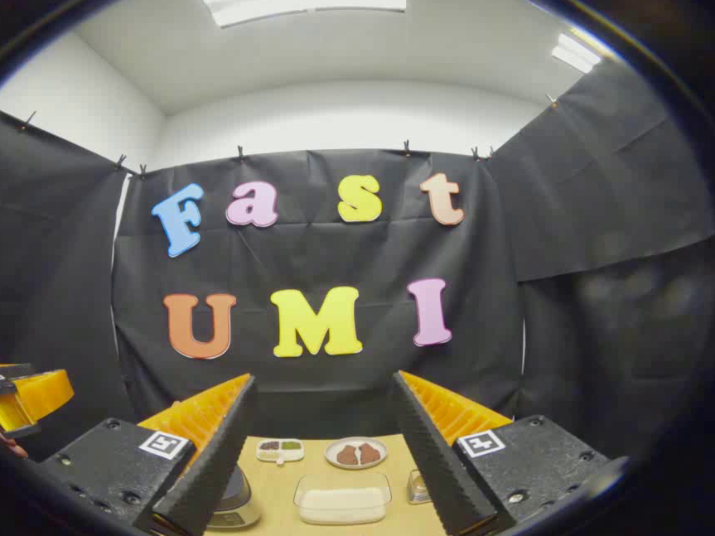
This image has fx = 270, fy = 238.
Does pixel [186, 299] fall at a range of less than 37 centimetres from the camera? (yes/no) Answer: No
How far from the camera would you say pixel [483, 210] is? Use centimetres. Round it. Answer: 124 centimetres
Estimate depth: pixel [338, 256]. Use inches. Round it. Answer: 43 inches
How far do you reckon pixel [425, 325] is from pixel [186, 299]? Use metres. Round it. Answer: 0.98 metres
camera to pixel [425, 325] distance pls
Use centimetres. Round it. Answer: 106 centimetres
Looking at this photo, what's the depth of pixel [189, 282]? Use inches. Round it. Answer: 37 inches
